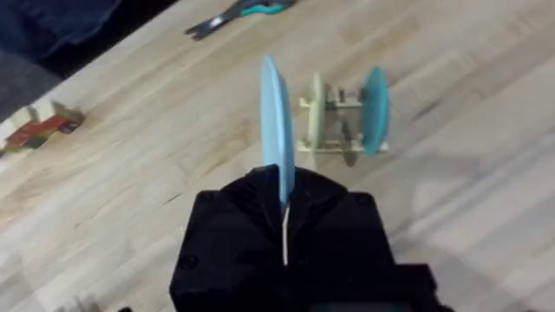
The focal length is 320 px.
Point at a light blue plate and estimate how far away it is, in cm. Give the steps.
Pixel: (375, 113)
Opposite edges: (372, 154), (378, 66)
Size in the image = sqrt((378 - 372)**2 + (154 - 66)**2) = 88 px
Actual size ~ 10.5 cm
Distance = focal length * actual size / size in the image = 320 * 10.5 / 88 = 38.2 cm
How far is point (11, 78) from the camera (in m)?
1.647
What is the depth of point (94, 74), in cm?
58.7
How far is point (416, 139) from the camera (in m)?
0.451
